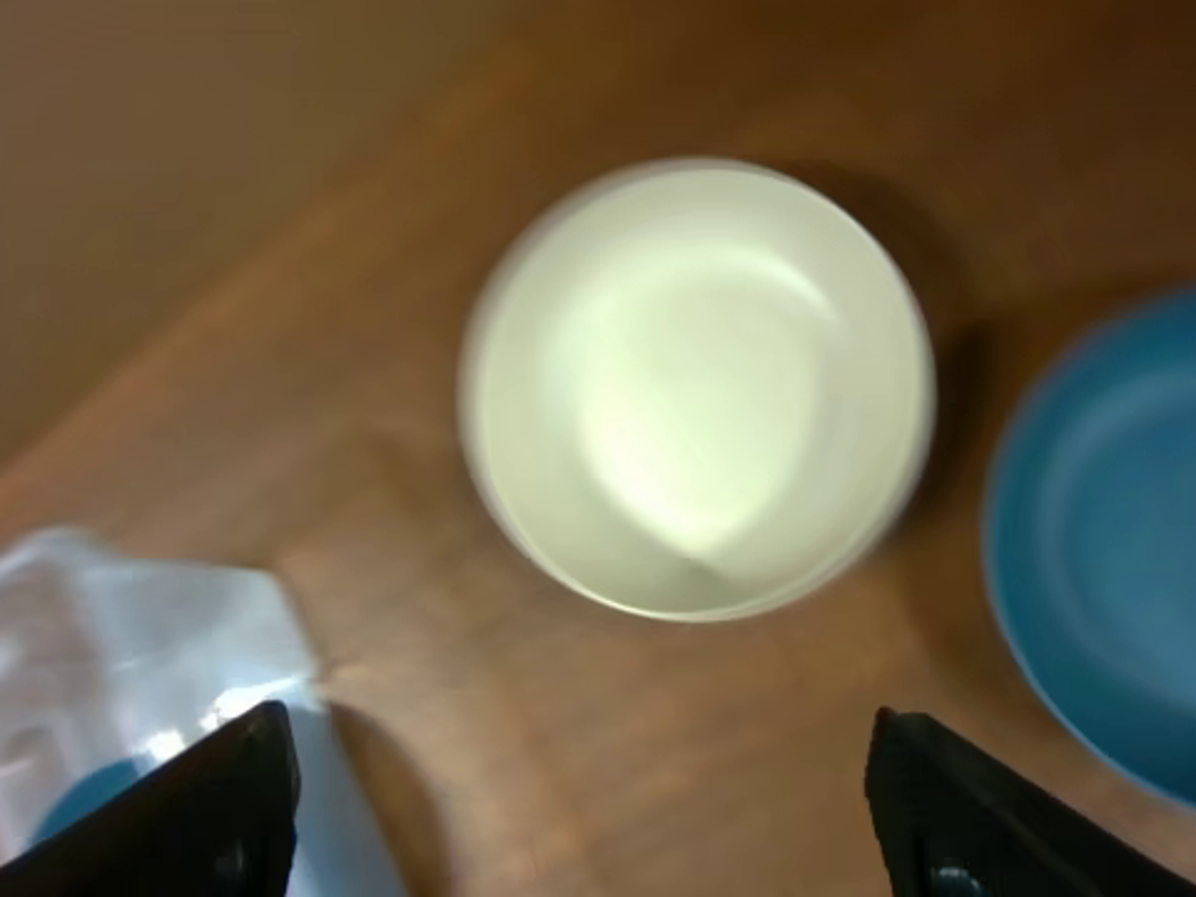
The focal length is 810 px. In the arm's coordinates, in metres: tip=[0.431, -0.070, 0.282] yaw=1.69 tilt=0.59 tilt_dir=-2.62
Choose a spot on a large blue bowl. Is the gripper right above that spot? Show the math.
Large blue bowl: at (1194, 536)
Where the gripper would land: (761, 590)
Error right in the image ≈ 0.178 m
Error up in the image ≈ 0.026 m
Image right, in the arm's axes = (cos(yaw), sin(yaw)) = (cos(1.69), sin(1.69)) = (-0.119, 0.993)
Image up, in the arm's axes = (-sin(yaw), cos(yaw)) = (-0.993, -0.119)
Move = error right × image right + error up × image up = 0.178 × (-0.119, 0.993) + 0.026 × (-0.993, -0.119) = (-0.047, 0.174) m
Target = tip + move = (0.431, -0.070) + (-0.047, 0.174) = (0.384, 0.104) m
Distance to move = √((-0.047)² + 0.174²) = 0.180 m
Lined up (within 0.02 m)? 0.180 ≥ 0.02, so no
